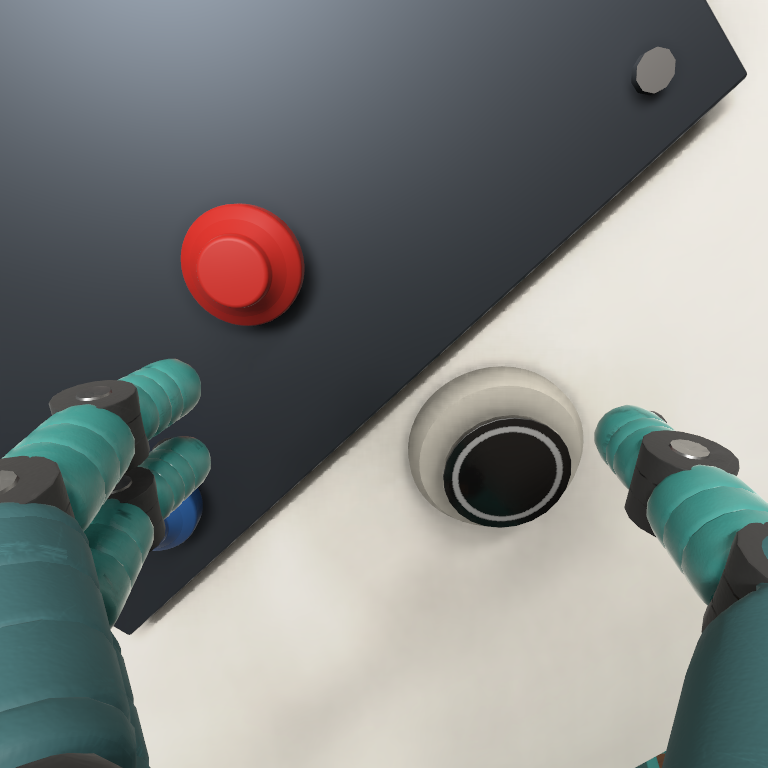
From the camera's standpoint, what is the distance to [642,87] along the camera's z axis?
18.9cm

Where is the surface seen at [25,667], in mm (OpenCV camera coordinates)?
(-33, 26, 42)

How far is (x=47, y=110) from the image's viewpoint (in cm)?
19.0

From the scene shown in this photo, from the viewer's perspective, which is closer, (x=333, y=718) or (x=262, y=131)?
(x=262, y=131)

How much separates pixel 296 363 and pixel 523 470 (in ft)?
0.426

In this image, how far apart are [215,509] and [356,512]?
0.271 ft

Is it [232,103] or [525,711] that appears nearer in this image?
[232,103]

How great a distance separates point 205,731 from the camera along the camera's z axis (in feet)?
1.190

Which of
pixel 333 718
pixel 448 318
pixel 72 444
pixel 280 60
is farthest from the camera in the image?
pixel 333 718

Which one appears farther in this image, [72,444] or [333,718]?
[333,718]

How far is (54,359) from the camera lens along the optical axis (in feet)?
0.750

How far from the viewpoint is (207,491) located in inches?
10.23

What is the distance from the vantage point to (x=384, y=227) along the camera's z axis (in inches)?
8.28

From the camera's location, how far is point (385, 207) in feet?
0.680

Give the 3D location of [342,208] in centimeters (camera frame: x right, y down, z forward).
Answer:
(-1.8, -7.8, 20.7)

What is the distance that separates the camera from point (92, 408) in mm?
92

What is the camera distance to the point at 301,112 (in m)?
0.193

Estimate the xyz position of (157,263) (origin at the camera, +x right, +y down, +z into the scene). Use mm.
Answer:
(-103, -55, 213)

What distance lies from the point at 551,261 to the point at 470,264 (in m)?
0.048

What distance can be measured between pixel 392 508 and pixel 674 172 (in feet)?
0.760

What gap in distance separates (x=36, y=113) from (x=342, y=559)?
27.6cm

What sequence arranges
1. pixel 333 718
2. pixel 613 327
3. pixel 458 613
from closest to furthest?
1. pixel 613 327
2. pixel 458 613
3. pixel 333 718

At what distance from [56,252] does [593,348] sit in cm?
26.8
